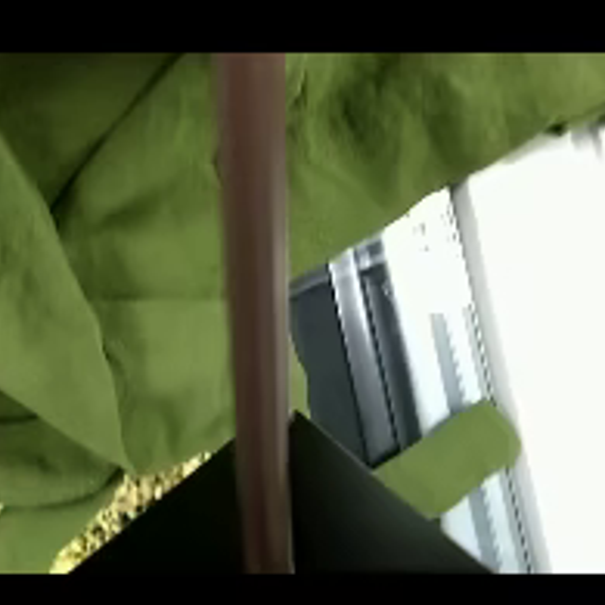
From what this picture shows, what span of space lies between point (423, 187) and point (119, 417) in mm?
182

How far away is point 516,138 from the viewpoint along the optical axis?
33.0 cm

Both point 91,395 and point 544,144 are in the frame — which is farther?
point 544,144

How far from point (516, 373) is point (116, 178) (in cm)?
20.1

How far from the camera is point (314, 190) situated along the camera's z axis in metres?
0.318

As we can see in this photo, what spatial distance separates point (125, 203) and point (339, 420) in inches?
5.28

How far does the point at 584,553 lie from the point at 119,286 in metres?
0.243

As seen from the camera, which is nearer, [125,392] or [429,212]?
[125,392]

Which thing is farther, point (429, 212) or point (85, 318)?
point (429, 212)

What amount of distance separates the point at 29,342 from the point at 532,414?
9.25 inches

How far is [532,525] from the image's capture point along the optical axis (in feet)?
1.085

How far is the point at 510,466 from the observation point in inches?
13.04

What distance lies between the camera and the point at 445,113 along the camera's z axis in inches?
12.82

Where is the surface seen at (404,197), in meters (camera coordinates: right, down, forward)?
(0.045, -0.046, 0.332)

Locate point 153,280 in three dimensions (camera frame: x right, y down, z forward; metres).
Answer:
(-0.046, -0.007, 0.230)

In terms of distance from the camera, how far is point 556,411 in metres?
0.342

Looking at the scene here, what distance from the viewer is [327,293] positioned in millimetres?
319

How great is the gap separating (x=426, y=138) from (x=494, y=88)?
0.112ft

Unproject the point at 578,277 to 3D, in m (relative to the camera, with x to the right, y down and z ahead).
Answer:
(0.128, -0.011, 0.354)

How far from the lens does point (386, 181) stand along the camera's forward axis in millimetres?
328

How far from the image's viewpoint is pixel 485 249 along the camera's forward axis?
342mm
